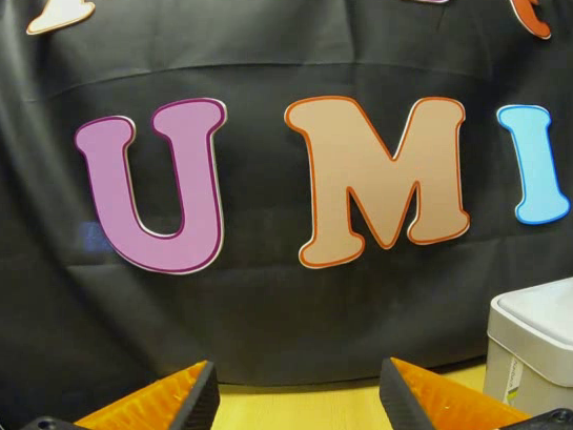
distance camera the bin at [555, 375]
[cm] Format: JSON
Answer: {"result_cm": 18.5}
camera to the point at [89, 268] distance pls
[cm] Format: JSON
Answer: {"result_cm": 51.4}
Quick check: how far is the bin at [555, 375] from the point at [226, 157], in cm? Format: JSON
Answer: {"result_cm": 52.7}
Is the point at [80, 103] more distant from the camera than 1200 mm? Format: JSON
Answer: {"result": false}
